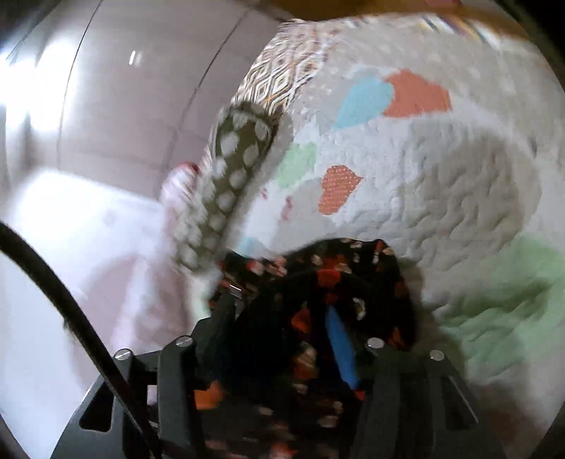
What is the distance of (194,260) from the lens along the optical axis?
1.559 ft

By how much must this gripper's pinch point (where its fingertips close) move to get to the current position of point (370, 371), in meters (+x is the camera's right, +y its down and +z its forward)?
(0.032, 0.010, -0.066)

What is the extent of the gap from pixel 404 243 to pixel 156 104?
6.800 ft

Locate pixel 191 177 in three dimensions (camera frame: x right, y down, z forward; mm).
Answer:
(-480, -361, 1088)

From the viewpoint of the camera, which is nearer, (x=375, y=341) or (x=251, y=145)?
(x=375, y=341)

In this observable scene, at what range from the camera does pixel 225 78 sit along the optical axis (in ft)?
4.548

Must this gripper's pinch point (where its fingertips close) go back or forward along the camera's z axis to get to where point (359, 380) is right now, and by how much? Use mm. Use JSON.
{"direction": "back", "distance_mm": 70}

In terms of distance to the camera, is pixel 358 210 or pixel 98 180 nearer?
pixel 358 210

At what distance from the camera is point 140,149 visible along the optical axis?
1.647 metres

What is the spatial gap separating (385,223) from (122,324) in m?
0.776

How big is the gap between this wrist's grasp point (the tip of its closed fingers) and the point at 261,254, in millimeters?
194

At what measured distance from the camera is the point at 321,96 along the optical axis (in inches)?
10.79

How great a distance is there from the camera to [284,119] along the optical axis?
0.353 meters

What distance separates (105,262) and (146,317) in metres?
1.316

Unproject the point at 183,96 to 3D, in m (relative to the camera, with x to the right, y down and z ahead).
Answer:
(-0.813, -1.251, 1.405)

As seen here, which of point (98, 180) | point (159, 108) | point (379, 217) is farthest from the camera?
point (98, 180)

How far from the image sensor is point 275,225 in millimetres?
302

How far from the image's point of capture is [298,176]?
28.0 centimetres

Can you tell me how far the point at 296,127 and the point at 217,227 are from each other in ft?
0.862

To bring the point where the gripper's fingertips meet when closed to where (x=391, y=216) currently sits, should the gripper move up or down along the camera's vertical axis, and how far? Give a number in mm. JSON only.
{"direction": "up", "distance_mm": 57}

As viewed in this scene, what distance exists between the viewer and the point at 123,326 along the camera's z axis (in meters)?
0.540

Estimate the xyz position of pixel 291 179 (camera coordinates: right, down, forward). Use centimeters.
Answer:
(1.8, -8.8, 29.1)

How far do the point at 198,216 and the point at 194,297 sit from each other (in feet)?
0.938

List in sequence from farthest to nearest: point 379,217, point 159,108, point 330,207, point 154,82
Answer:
point 159,108 > point 154,82 > point 330,207 > point 379,217

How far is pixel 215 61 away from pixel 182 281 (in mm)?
1705

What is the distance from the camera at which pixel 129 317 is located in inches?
21.64
